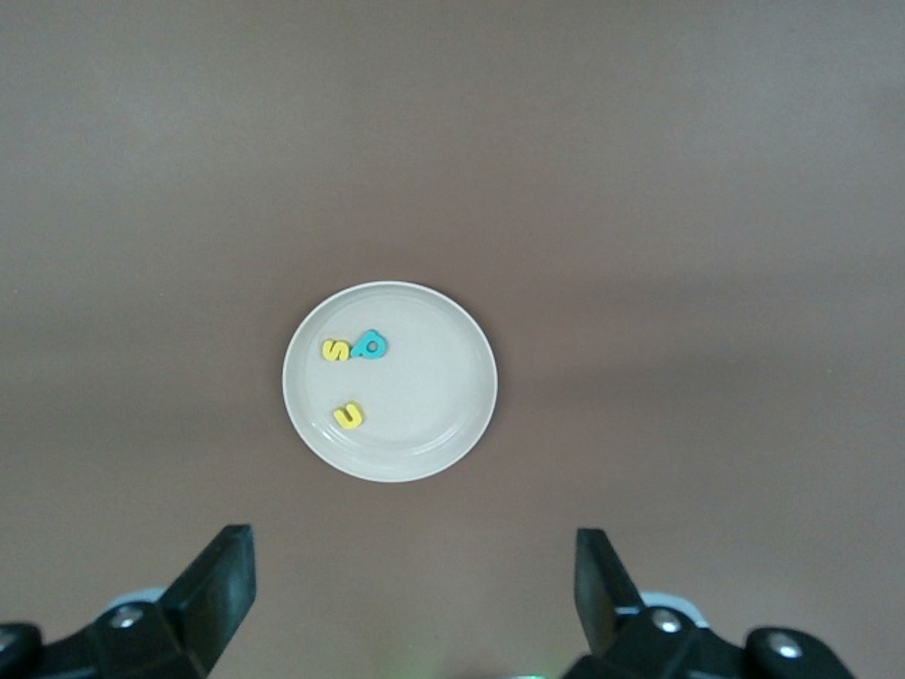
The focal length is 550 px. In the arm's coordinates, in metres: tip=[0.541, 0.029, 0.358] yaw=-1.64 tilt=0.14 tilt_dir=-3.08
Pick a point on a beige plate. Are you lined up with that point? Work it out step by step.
Beige plate: pixel (431, 382)
Where the gripper would land: (432, 310)
Error right in the image ≈ -0.002 m
Error up in the image ≈ -0.071 m
Image right, in the arm's axes = (cos(yaw), sin(yaw)) = (cos(-1.64), sin(-1.64)) = (-0.069, -0.998)
Image up, in the arm's axes = (-sin(yaw), cos(yaw)) = (0.998, -0.069)
Move = error right × image right + error up × image up = -0.002 × (-0.069, -0.998) + (-0.071) × (0.998, -0.069) = (-0.071, 0.007) m
Target = tip + move = (0.541, 0.029) + (-0.071, 0.007) = (0.470, 0.036) m
Length of the move = √((-0.071)² + 0.007²) = 0.071 m
Lined up (within 0.02 m)? 0.071 ≥ 0.02, so no
